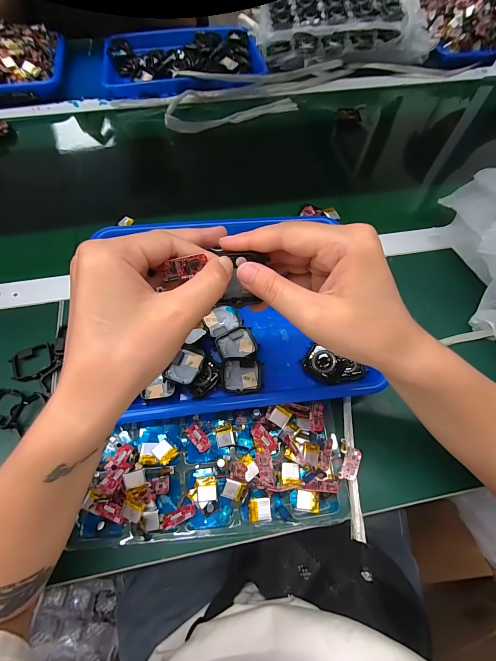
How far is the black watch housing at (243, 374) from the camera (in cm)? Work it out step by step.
Opposite edges: (221, 376), (261, 376)
Real size ≈ 4.3 cm
Size in pixels = 261 - 221 = 40 px
Focal length ≈ 300 px
Distance from the camera = focal length × real size / size in pixels = 300 × 4.3 / 40 = 32.2 cm
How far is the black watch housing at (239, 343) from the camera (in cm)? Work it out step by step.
Opposite edges: (219, 354), (254, 337)
Real size ≈ 4.3 cm
Size in pixels = √((254 - 219)² + (354 - 337)²) = 39 px
Distance from the camera = focal length × real size / size in pixels = 300 × 4.3 / 39 = 33.1 cm
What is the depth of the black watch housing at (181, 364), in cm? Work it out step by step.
Opposite edges: (196, 351), (174, 383)
Real size ≈ 4.0 cm
Size in pixels = √((196 - 174)² + (383 - 351)²) = 39 px
Distance from the camera = focal length × real size / size in pixels = 300 × 4.0 / 39 = 30.8 cm
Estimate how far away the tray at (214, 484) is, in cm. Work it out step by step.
Opposite edges: (86, 497), (360, 459)
Real size ≈ 26.5 cm
Size in pixels = √((360 - 86)² + (497 - 459)²) = 277 px
Distance from the camera = focal length × real size / size in pixels = 300 × 26.5 / 277 = 28.7 cm
